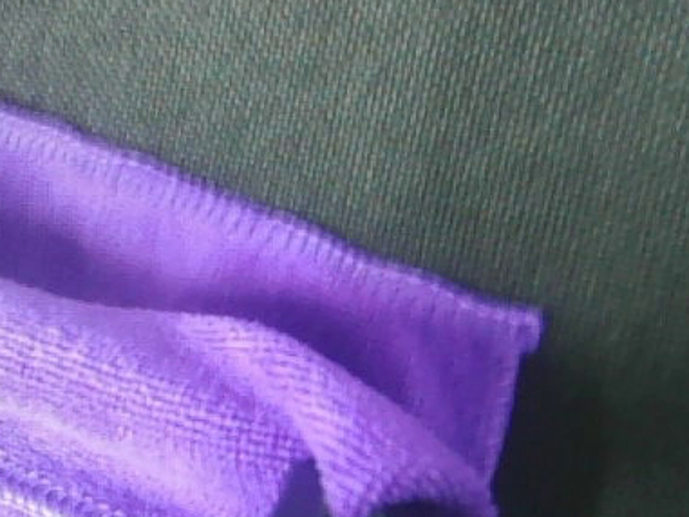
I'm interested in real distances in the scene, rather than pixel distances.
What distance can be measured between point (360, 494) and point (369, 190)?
2.50 inches

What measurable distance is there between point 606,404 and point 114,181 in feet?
0.309

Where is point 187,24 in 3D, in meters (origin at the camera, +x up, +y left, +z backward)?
(0.042, 0.028, -0.164)

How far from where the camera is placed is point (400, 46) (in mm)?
150

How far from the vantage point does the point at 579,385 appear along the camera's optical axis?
141 millimetres

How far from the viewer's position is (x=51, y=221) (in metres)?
0.171

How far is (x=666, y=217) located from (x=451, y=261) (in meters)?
0.033

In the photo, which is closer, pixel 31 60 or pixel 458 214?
pixel 458 214

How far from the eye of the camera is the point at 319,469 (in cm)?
11.1

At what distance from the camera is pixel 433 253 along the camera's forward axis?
150 mm

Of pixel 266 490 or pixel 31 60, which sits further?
pixel 31 60

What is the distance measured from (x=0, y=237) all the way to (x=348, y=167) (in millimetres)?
71

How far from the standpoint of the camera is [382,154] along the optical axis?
15.2 cm

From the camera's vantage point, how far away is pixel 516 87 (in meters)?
0.143

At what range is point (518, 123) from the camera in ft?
0.470

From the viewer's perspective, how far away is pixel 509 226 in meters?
0.144

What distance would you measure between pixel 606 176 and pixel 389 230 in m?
0.036

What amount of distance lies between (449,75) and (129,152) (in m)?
0.061

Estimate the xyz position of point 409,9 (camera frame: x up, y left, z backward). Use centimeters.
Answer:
(4.0, -1.1, -14.9)

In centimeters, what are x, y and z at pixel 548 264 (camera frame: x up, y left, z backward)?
(-0.1, -3.2, -14.2)

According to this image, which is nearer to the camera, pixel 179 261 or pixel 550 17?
pixel 550 17
